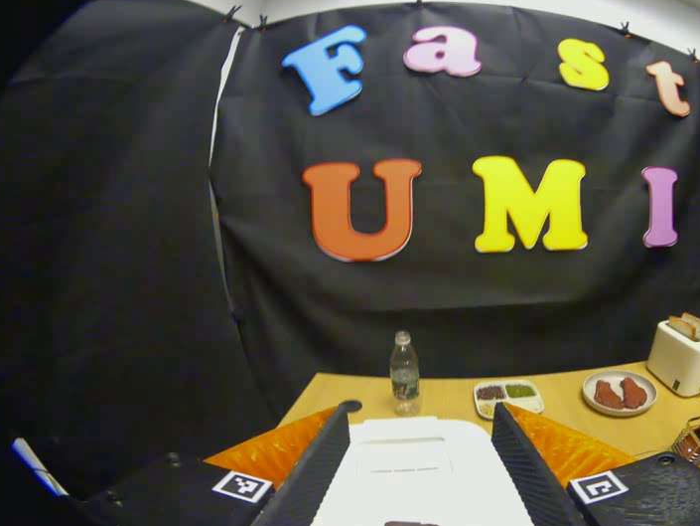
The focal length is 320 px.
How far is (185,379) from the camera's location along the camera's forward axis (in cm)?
74.5

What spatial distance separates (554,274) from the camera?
2.367 feet

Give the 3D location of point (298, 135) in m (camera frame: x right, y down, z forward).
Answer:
(-0.170, -0.414, 0.855)

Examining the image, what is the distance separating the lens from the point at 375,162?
0.822 metres

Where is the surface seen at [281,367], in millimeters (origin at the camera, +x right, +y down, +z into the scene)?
(-235, 369, 957)

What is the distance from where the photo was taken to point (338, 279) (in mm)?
873

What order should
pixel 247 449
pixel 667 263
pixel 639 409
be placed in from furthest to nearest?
pixel 667 263
pixel 639 409
pixel 247 449

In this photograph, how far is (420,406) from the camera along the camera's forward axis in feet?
1.977

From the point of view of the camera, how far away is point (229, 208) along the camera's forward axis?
2.961 ft

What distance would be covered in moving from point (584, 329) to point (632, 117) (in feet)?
2.485

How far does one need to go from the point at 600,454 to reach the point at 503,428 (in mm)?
49

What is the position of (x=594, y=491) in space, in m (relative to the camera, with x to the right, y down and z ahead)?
(0.054, 0.066, 0.040)

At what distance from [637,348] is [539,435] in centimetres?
94.8

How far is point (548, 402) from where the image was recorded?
529 millimetres

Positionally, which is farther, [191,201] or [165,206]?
[191,201]

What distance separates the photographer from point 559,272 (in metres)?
0.716

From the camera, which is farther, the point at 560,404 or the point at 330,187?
the point at 330,187

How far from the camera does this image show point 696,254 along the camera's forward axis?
0.525 metres

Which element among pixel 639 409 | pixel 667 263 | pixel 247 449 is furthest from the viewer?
pixel 667 263

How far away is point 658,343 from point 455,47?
1.101 metres

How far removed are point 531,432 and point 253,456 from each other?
0.105m

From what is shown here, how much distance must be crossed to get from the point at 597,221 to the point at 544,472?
0.884 metres
